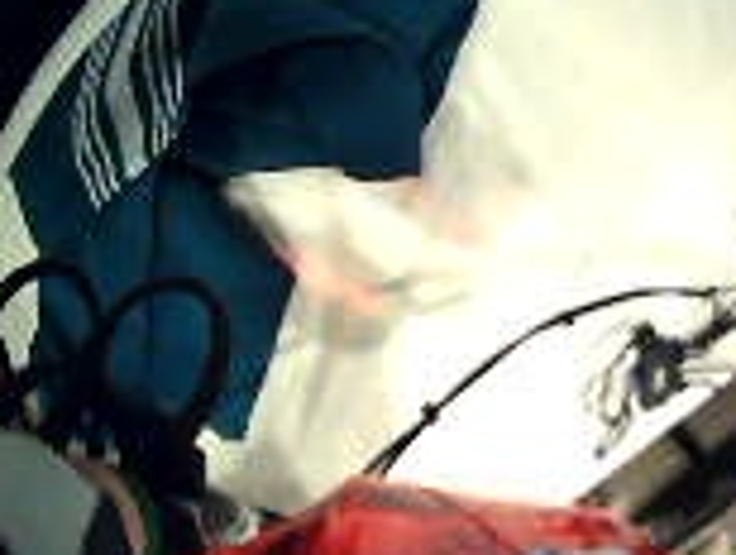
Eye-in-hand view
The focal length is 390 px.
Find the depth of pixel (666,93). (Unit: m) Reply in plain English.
Relative to the camera, pixel (666,93) sits at a depth of 0.225 meters.

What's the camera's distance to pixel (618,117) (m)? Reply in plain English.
Seen from the camera, pixel (618,117) lies at a depth of 0.239 meters.

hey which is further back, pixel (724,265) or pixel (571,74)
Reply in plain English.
When pixel (724,265) and pixel (571,74) are compared by camera distance, the farther is pixel (724,265).

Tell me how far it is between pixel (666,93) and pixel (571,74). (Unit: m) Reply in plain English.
Measured in 3D, the distance from pixel (666,93) to pixel (571,74) is 0.081 meters.

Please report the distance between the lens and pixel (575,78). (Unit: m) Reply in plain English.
Along the camera's viewing axis, pixel (575,78) is 0.232 meters out.

